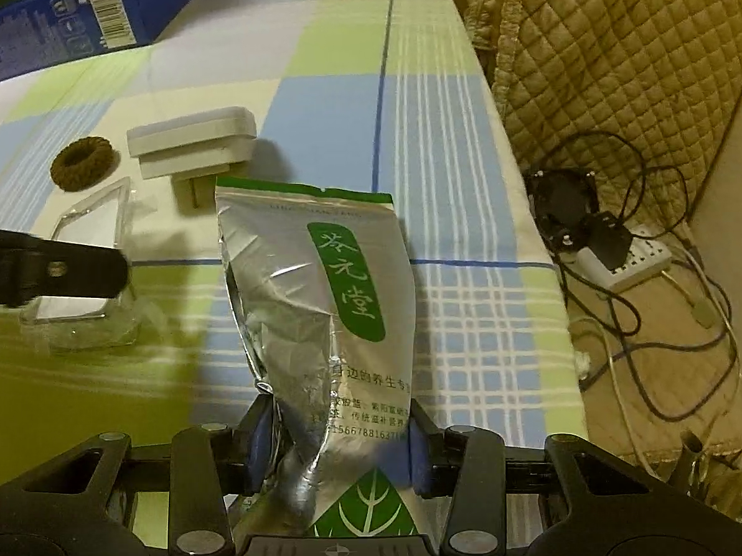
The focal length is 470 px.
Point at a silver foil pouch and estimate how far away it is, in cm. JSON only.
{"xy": [318, 266], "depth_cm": 13.7}
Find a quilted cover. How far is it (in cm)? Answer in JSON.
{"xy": [625, 2], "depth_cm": 39.6}
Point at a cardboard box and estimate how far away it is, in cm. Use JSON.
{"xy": [121, 7], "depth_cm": 34.9}
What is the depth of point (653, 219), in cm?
60.5
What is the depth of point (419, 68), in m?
0.32
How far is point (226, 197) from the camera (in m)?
0.15
